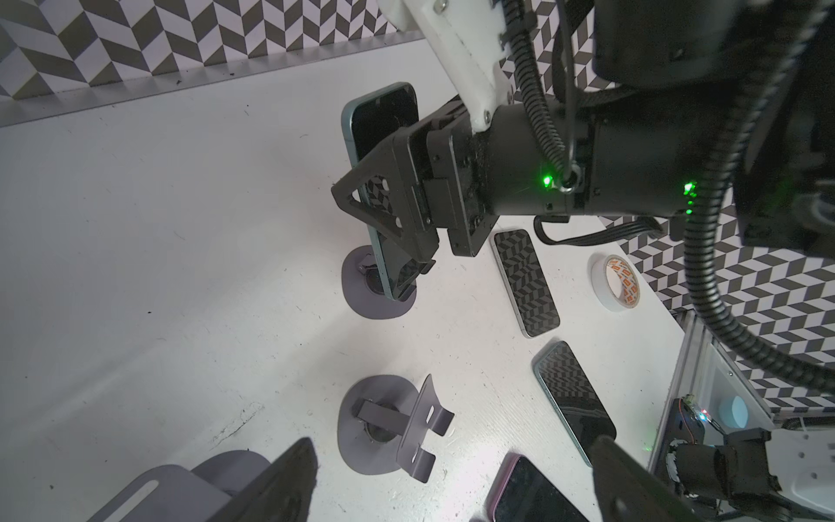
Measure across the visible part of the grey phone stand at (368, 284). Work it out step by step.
Real size ≈ 8.5 cm
Edges: (343, 262), (403, 314)
Apparent size = √((403 - 343)² + (314 - 262)²) = 79 px
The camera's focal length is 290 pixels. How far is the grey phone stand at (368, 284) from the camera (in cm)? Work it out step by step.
Distance from the camera = focal length · real size / apparent size = 290 · 8.5 / 79 = 31.2 cm
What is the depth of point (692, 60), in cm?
9.7
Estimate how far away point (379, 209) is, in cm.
19.4
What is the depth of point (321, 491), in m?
0.248
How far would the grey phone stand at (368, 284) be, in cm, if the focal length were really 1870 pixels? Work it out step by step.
Distance from the camera = focal length · real size / apparent size = 1870 · 8.5 / 79 = 201.2 cm
